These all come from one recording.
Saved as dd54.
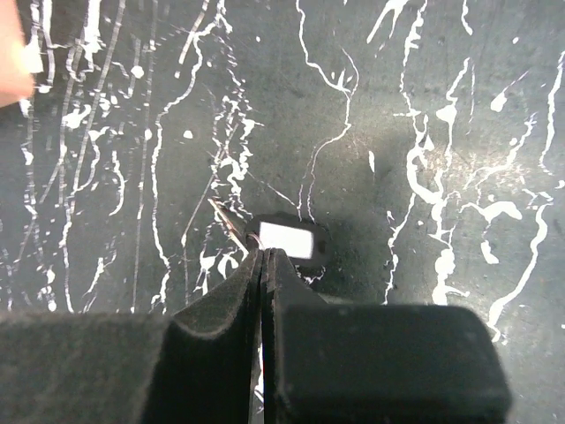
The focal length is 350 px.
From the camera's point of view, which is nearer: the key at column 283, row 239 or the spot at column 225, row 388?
spot at column 225, row 388
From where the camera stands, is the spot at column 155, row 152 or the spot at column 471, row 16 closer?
spot at column 471, row 16
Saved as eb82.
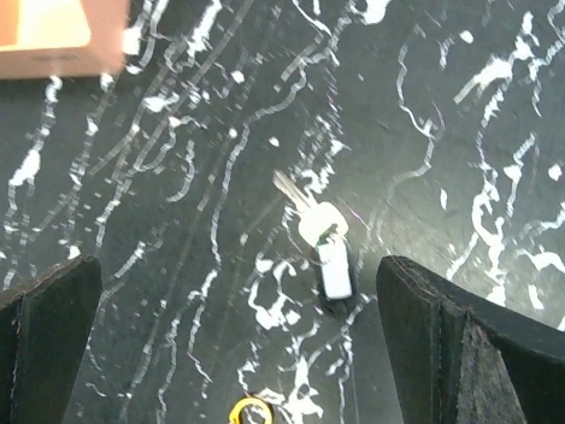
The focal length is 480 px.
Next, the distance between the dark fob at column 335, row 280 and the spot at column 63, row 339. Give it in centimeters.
17.4
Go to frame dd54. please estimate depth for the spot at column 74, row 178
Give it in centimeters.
22.3
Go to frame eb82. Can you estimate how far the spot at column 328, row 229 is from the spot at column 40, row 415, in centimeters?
19.2
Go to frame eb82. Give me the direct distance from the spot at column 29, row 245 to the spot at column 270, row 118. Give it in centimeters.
17.8
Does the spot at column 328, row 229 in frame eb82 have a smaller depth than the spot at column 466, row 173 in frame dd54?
No.
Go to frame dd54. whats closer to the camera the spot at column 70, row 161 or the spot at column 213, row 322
spot at column 213, row 322
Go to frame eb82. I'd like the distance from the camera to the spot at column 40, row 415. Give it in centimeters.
10.3
